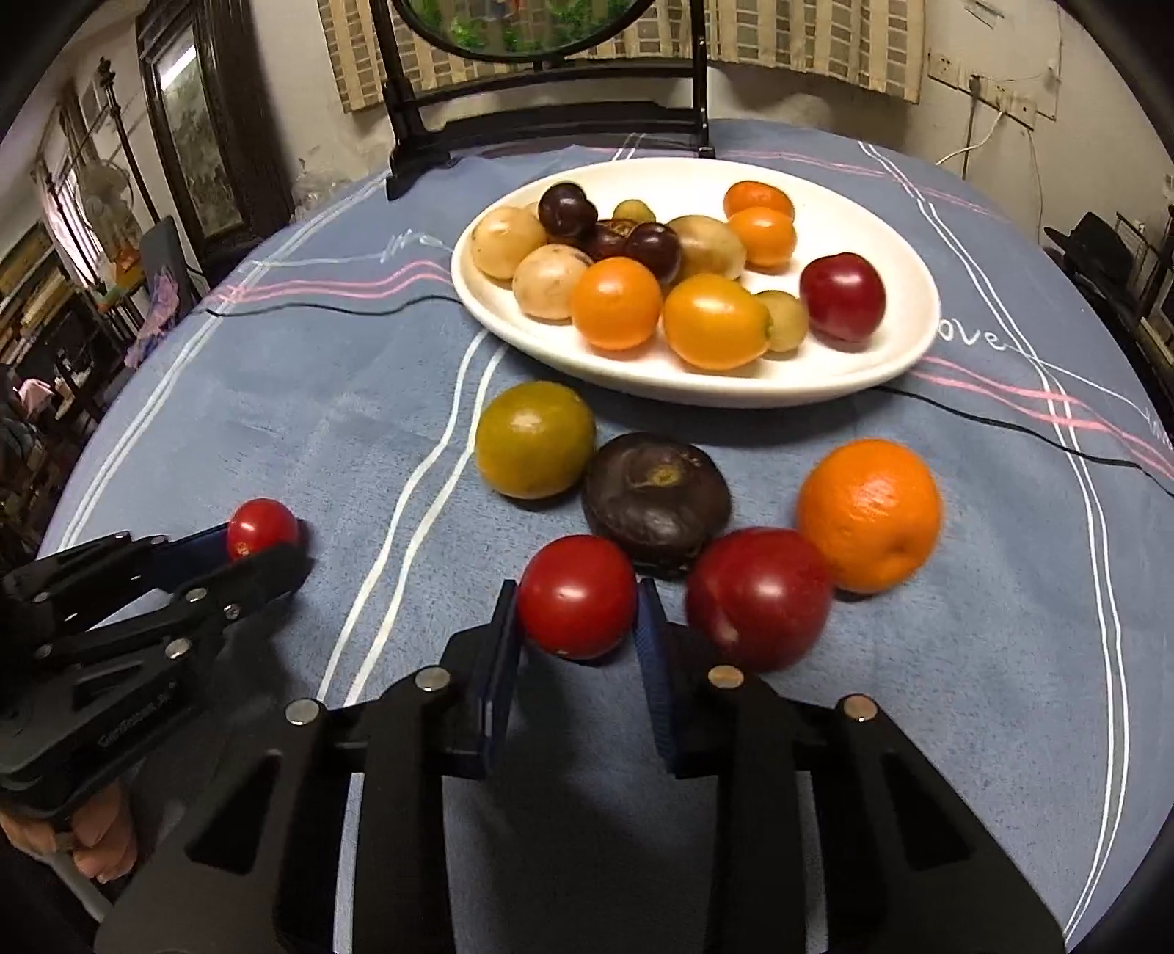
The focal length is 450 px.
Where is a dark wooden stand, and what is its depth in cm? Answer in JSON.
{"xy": [550, 124], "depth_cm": 38.3}
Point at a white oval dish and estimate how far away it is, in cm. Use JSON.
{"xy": [881, 368], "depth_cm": 12.8}
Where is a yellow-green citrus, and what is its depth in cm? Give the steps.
Position in the image: (534, 439)
Endpoints: (475, 440), (596, 440)
Size in pixels = 596 - 475 = 121 px
Real size ≈ 3.8 cm
Depth = focal length × real size / size in pixels = 450 × 3.8 / 121 = 14.1 cm
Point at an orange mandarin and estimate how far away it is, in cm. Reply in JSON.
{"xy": [870, 514], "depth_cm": 9.7}
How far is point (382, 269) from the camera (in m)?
0.272
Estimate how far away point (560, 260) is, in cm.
18.2
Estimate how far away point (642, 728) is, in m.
0.107
